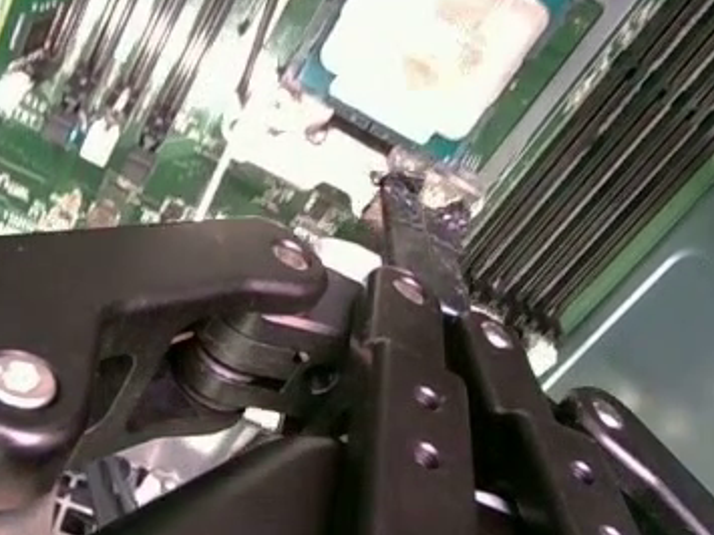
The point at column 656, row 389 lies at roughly 20.8 cm from the camera.
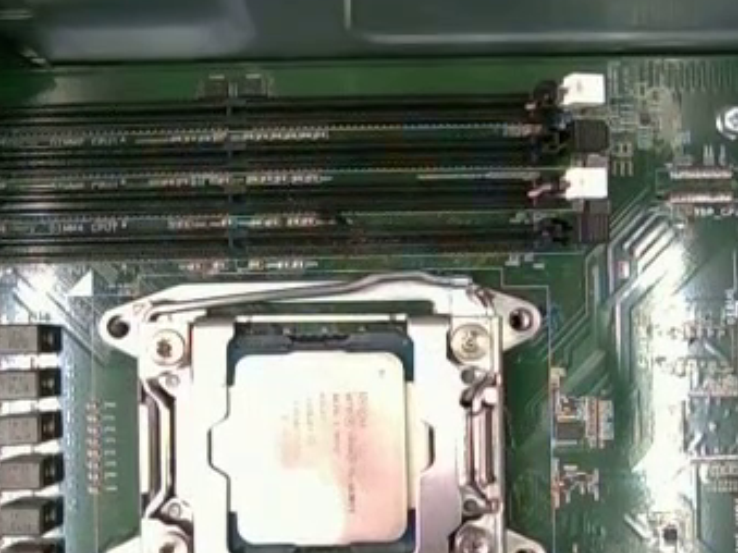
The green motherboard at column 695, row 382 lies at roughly 20.3 cm from the camera.
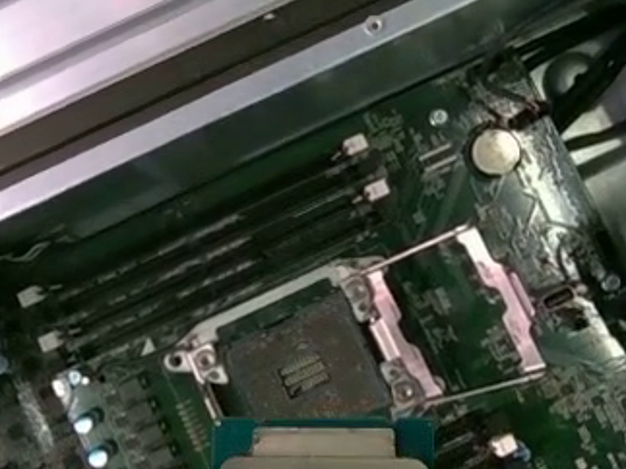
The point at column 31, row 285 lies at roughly 32.2 cm from the camera.
